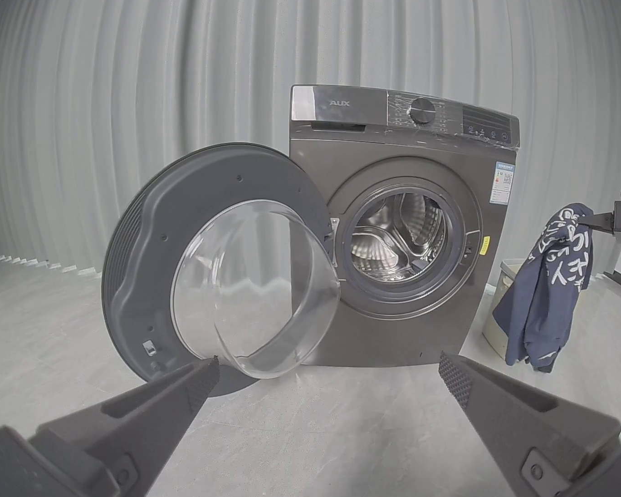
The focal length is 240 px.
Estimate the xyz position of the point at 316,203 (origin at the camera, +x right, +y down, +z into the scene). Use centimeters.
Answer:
(1.2, -9.2, 46.9)

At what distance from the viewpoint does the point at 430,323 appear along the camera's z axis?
2.192 feet

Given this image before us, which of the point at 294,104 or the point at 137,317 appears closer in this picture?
the point at 137,317

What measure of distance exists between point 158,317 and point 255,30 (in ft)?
3.743

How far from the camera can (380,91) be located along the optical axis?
449 mm

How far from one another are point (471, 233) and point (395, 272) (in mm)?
369

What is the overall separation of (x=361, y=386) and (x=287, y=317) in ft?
1.387

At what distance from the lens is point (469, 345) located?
2.712 feet

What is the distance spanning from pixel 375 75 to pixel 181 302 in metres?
1.108

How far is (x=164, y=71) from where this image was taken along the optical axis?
2.729ft

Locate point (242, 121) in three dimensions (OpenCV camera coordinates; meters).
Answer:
(-0.308, -0.566, 0.954)

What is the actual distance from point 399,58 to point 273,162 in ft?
3.097

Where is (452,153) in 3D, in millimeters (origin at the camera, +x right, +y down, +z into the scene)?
(339, -227, 479)

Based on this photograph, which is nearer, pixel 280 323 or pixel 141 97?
pixel 280 323

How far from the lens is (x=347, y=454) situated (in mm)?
493

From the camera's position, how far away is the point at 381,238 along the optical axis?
0.892m

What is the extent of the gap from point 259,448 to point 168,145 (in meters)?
1.232

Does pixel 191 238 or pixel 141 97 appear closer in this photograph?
pixel 191 238

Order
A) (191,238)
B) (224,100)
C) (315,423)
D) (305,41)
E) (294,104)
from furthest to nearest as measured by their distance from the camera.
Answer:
(224,100) > (305,41) > (315,423) > (294,104) > (191,238)

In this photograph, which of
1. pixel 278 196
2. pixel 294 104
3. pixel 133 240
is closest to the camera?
pixel 133 240

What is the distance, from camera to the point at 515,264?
78.6 cm

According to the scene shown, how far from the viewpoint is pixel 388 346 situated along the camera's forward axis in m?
0.712

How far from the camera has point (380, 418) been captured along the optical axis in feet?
1.928
